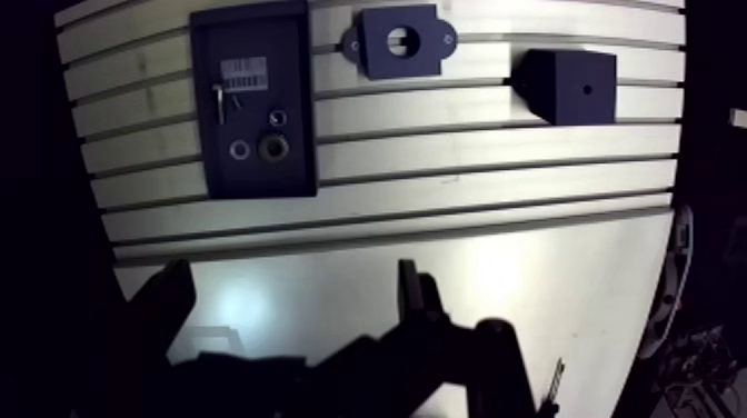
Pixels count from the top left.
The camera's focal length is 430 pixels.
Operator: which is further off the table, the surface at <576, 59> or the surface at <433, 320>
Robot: the surface at <433, 320>
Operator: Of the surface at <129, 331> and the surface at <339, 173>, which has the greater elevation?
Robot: the surface at <129, 331>
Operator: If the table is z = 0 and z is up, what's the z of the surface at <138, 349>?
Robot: 0.380 metres
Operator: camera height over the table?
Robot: 0.461 metres
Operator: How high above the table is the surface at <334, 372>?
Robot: 0.387 metres
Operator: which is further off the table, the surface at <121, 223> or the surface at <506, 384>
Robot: the surface at <506, 384>
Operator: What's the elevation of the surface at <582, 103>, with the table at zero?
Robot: 0.070 metres
